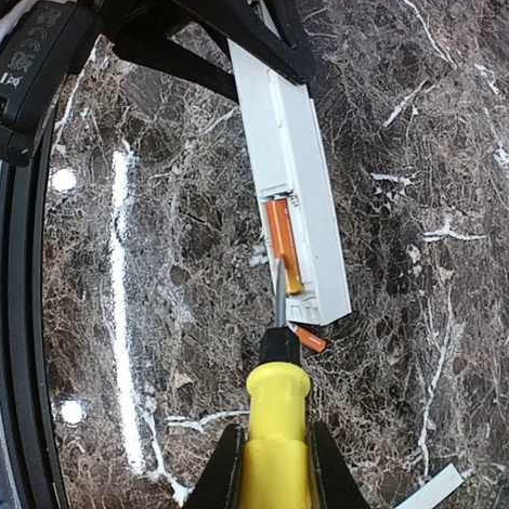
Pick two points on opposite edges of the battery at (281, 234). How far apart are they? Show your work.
Actual size ≈ 4.3 cm
Opposite edges: (275, 199), (292, 294)
Size in the image = √((292 - 275)² + (294 - 199)²) = 97 px
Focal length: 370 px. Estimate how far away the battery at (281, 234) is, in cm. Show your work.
Depth = focal length · actual size / size in the image = 370 · 4.3 / 97 = 16.4 cm
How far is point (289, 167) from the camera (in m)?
0.152
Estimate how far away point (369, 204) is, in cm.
31.4
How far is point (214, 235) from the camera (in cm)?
30.1
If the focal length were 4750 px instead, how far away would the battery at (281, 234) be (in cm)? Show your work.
Depth = focal length · actual size / size in the image = 4750 · 4.3 / 97 = 210.6 cm
